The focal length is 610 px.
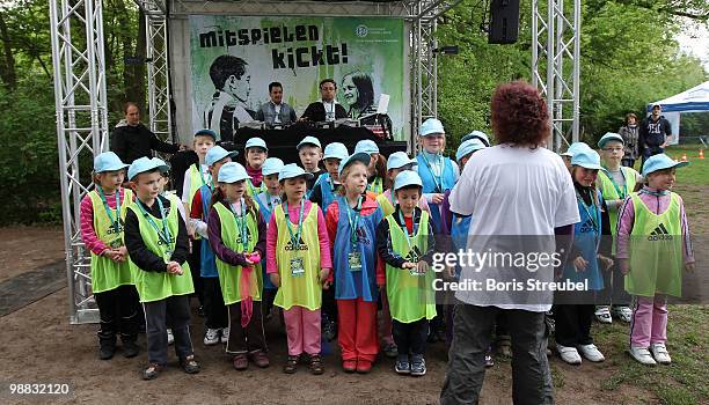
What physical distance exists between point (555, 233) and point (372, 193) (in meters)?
1.69

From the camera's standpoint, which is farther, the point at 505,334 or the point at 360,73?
the point at 360,73

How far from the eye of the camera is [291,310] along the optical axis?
4234 mm

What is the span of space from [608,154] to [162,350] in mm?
3715

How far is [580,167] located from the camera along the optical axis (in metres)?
4.30

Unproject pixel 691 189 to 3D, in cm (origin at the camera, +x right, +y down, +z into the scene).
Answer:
(766, -30, 1384)

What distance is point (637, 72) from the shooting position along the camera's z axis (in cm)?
1736

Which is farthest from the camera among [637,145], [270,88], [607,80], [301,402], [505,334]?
[607,80]

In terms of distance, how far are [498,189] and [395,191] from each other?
1.34 metres

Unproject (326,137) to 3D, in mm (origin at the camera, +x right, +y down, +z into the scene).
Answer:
(-372, -859, 7977)

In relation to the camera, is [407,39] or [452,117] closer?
[407,39]

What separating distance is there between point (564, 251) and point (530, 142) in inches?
25.2

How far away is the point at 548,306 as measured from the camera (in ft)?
9.34

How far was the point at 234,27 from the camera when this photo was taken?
35.6ft

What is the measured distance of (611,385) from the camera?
3.93 m

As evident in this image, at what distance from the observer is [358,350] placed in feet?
14.0

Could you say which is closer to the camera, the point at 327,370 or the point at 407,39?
the point at 327,370

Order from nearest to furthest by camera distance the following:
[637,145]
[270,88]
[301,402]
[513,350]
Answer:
[513,350], [301,402], [270,88], [637,145]

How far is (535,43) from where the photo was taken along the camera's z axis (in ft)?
23.1

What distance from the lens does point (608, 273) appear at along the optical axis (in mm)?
4602

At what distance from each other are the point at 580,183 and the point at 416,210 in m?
1.25

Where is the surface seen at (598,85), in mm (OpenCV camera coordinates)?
(7372, -3555, 18375)

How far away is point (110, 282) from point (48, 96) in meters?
8.69
